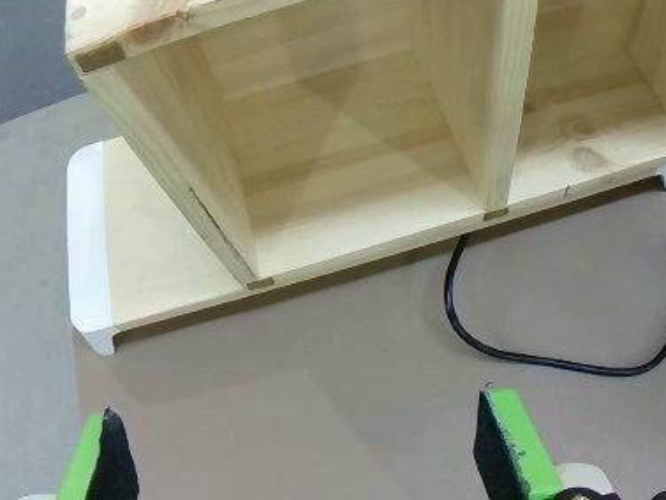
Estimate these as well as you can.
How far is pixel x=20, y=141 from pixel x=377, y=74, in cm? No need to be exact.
136 cm

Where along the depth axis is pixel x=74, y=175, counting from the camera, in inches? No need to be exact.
23 in

